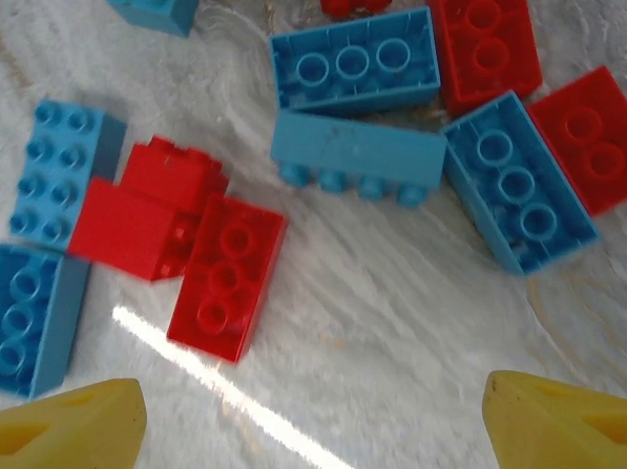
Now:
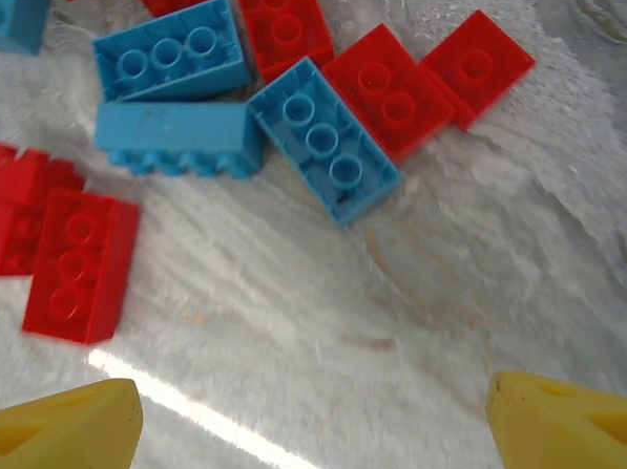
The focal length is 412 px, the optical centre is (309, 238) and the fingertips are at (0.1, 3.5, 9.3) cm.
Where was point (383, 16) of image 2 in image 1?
[581, 48]
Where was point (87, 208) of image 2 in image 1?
[247, 219]
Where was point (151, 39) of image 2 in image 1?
[329, 42]
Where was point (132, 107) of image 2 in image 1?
[319, 121]
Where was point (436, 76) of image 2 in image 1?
out of view
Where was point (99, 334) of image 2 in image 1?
[243, 351]
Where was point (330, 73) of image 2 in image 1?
[535, 113]
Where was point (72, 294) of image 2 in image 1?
[223, 307]
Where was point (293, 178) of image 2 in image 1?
[460, 213]
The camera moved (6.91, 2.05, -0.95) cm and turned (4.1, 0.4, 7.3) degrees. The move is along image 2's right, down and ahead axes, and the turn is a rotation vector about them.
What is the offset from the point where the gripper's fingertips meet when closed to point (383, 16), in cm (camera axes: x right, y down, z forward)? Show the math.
In image 1: (581, 48)
Lens distortion: small
With the camera's turn undone = (581, 48) rotated by (-4.1, -0.4, -7.3) degrees = (545, 52)
Shift in x = 545 - 383 = 162 px
Pixels from centre = 545 - 309 = 236 px
Depth = (focal length * move right - pixels from centre * move ahead) / shift = (412 * 6.91 - 236 * (-0.95)) / 162 = (2846.92 - (-224.2)) / 162 = 3071.12 / 162 = 19.0 cm
Right of the camera ~ 3.5 cm
Down from the camera ~ -10.4 cm
From the fingertips = (right, down, depth) - fingertips = (3.5, -10.4, 19.0) - (0.1, 3.5, 9.3) = (3.4, -13.9, 9.7) cm
Would closing now pinch that exact spot? no
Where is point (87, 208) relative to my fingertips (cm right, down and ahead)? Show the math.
In image 1: (247, 219)
Lens distortion: small
With the camera's turn undone = (247, 219) rotated by (-4.1, -0.4, -7.3) degrees = (244, 257)
Shift in x = 244 - 87 = 157 px
Pixels from centre = 244 - 309 = -65 px
Depth = (focal length * move right - pixels from centre * move ahead) / shift = (412 * 6.91 - (-65) * (-0.95)) / 157 = (2846.92 - 61.75) / 157 = 2785.17 / 157 = 17.7 cm
Right of the camera = (x - centre x) * depth / focal length = (87 - 309) * 17.7 / 412 = -9.5 cm
Down from the camera = (y - centre y) * depth / focal length = (208 - 238) * 17.7 / 412 = -1.3 cm
From the fingertips = (right, down, depth) - fingertips = (-9.5, -1.3, 17.7) - (0.1, 3.5, 9.3) = (-9.6, -4.8, 8.4) cm
Would closing now pinch that exact spot? no
